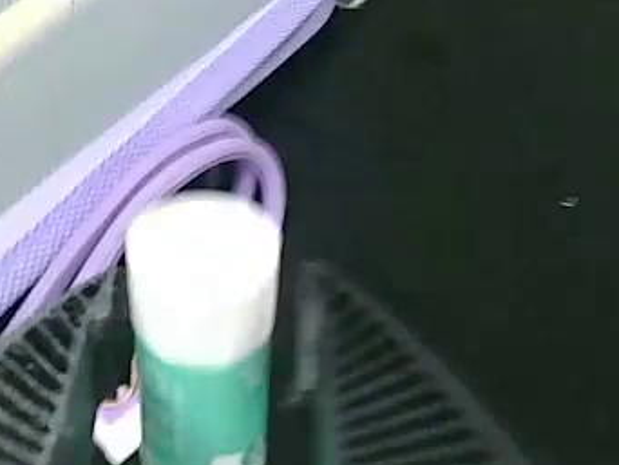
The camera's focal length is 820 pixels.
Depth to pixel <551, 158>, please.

24.0 cm

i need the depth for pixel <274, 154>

21.5 cm

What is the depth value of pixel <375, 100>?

22.9 cm

